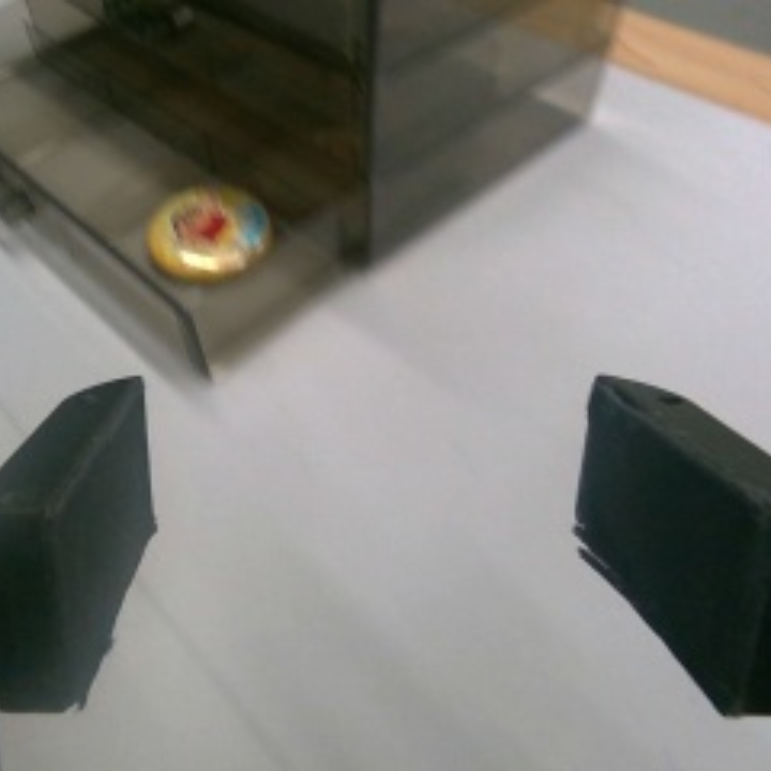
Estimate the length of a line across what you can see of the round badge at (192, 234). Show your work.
Physical size: about 4.4 cm
Opposite edges: (149, 234), (271, 234)
Size in the image = 271 - 149 = 122 px
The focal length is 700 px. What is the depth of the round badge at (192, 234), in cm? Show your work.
Depth = focal length * physical size / size in the image = 700 * 4.4 / 122 = 25.2 cm
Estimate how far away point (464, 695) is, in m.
0.155
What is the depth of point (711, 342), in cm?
21.3
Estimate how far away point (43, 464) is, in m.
0.076
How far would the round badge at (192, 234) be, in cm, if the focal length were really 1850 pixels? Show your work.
Depth = focal length * physical size / size in the image = 1850 * 4.4 / 122 = 66.7 cm
